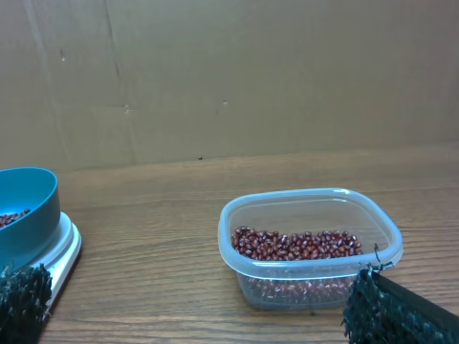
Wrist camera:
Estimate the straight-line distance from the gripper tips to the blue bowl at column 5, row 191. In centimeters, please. about 41.1 cm
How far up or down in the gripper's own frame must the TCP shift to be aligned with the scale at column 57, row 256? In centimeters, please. down: 16.6 cm
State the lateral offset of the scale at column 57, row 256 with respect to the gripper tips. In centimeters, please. left: 16.8 cm
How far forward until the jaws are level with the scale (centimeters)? about 20.9 cm
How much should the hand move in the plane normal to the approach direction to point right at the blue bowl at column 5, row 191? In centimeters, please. left: 26.5 cm, then down: 12.4 cm
